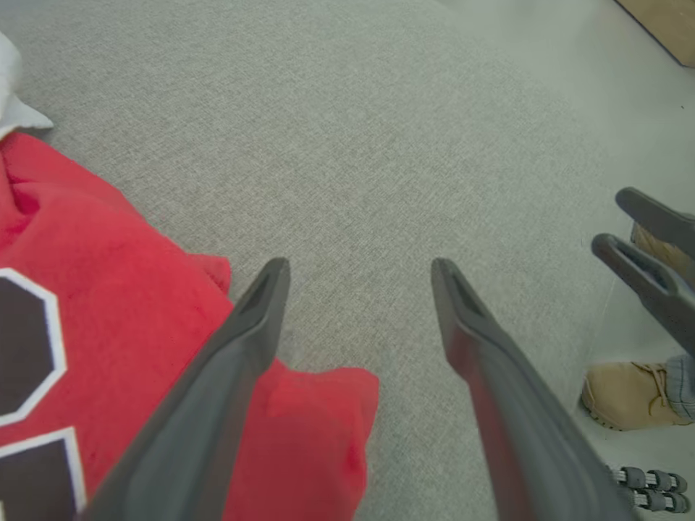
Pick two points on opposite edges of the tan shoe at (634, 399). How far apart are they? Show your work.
True size: about 10.5 cm
Opposite edges: (630, 362), (637, 428)
Size in pixels = sqrt((637 - 630)^2 + (428 - 362)^2) = 66 px
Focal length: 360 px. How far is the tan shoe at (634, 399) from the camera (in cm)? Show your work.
Depth = focal length * true size / size in pixels = 360 * 10.5 / 66 = 57.3 cm
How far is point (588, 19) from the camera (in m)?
1.518
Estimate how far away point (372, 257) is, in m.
0.204
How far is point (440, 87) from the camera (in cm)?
30.8
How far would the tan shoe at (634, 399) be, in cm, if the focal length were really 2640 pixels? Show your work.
Depth = focal length * true size / size in pixels = 2640 * 10.5 / 66 = 420.0 cm
